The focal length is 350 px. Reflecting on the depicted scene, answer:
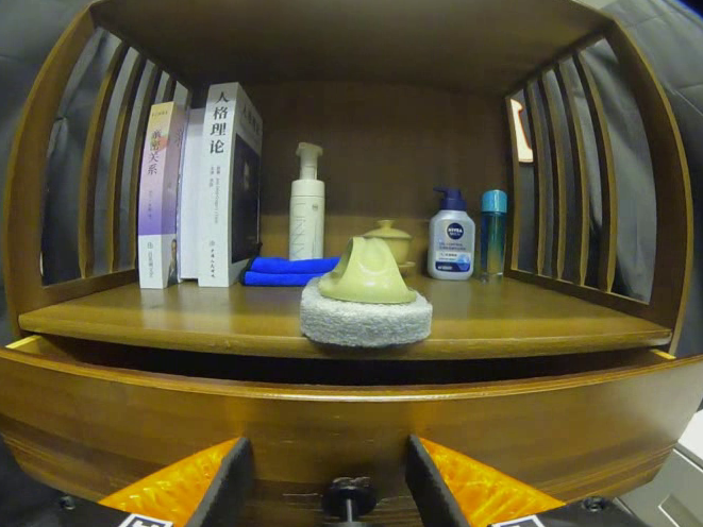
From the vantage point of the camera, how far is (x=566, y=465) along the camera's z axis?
0.13 m

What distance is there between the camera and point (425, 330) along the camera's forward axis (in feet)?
0.61

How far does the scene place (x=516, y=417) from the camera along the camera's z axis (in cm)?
13.1

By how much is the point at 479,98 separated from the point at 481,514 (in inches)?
25.79

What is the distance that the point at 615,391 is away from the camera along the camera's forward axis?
0.13 metres

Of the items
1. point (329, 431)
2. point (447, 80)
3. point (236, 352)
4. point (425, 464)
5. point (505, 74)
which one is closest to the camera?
point (425, 464)

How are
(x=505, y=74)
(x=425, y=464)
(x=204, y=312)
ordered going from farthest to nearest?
(x=505, y=74)
(x=204, y=312)
(x=425, y=464)

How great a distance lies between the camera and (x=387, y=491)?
0.13 meters

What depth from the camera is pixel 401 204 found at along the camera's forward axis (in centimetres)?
53.7

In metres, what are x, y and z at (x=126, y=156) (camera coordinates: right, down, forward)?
(-0.262, -0.157, 0.334)

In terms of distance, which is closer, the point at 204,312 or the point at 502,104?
the point at 204,312

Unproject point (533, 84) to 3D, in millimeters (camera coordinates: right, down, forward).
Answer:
(281, -332, 418)

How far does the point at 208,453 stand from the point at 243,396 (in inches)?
1.23

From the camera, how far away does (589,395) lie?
0.13 m

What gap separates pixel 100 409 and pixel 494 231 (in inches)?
18.91

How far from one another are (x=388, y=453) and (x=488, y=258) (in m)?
0.39

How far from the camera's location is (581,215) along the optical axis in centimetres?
33.9

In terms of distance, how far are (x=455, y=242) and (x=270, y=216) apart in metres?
0.28

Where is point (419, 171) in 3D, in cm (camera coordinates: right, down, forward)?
(10.8, -17.1, 53.5)

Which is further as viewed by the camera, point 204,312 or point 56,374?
point 204,312

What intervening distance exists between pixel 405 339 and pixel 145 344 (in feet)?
0.50

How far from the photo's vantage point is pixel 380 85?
52.3 centimetres

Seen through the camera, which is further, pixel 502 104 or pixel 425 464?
pixel 502 104
